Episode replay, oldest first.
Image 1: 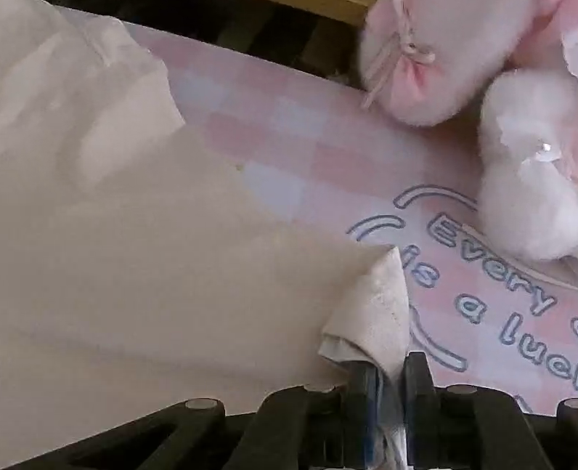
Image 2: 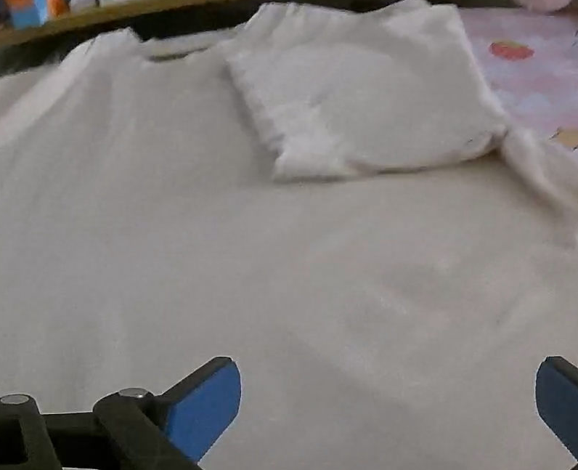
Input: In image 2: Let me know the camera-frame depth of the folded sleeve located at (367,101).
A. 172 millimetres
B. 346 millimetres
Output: B
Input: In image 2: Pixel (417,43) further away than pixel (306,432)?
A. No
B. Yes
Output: B
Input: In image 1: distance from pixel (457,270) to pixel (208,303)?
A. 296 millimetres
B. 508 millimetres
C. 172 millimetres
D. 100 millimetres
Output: D
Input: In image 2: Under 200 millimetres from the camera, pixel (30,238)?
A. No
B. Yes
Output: A
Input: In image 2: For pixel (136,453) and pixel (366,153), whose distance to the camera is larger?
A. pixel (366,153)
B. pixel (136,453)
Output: A
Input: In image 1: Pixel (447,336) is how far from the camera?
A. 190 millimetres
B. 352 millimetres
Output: A
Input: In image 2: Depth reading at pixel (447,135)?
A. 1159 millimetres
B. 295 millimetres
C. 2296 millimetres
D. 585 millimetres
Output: B
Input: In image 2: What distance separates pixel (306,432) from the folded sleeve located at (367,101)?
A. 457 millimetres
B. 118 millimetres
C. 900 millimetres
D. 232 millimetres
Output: D
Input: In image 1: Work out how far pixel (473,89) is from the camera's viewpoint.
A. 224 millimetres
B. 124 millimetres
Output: A
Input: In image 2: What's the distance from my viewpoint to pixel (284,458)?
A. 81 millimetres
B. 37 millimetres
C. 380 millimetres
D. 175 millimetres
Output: D
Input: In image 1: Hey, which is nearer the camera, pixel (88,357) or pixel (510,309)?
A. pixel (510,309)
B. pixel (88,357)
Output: B
